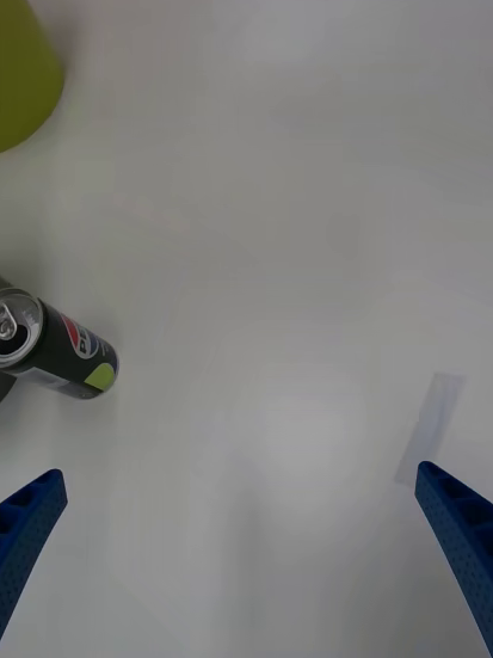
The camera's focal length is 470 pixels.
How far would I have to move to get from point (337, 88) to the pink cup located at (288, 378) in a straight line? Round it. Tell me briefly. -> There isn't a pink cup in this view.
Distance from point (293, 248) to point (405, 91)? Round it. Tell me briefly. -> Roughly 0.17 metres.
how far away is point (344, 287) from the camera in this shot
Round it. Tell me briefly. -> It's about 0.37 metres away.
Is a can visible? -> yep
